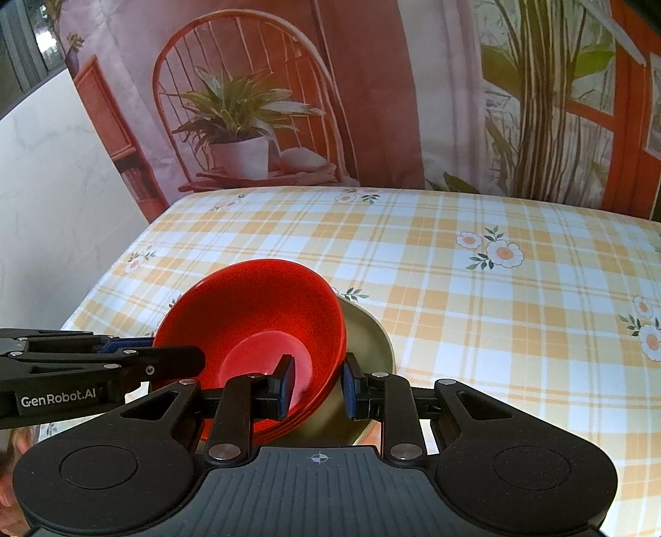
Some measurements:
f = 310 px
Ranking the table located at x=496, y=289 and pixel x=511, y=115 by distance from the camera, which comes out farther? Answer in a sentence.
Between the table located at x=496, y=289 and pixel x=511, y=115, the object deeper in the scene is pixel x=511, y=115.
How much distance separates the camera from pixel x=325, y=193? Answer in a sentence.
In camera coordinates, pixel x=325, y=193 has a depth of 44.1cm.
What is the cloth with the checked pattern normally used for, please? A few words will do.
Covering and protecting a table.
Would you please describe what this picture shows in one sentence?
A black gripper reaches towards a red bowl resting against a greenish-grey one on a yellow and white checked, flowered tablecloth, with another gripper at the left and a backdrop printed with plants and a wicker chair behind.
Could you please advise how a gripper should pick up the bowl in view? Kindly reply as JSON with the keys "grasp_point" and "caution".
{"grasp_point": "Pinch the rim, with one finger inside the bowl and one outside", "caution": "Grip gently and lift slowly so that it does not slip or drag along anything it is touching"}
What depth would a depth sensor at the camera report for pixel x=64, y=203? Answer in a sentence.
In this image, the depth of pixel x=64, y=203 is roughly 70.8cm.
